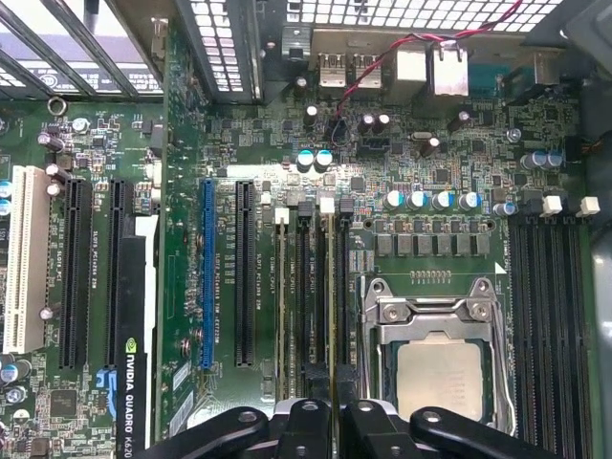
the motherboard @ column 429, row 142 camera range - 0.192 meters
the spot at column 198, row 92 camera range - 0.164 meters
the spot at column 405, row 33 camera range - 0.169 meters
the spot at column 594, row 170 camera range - 0.202 meters
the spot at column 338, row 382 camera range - 0.143 meters
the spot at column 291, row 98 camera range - 0.200 meters
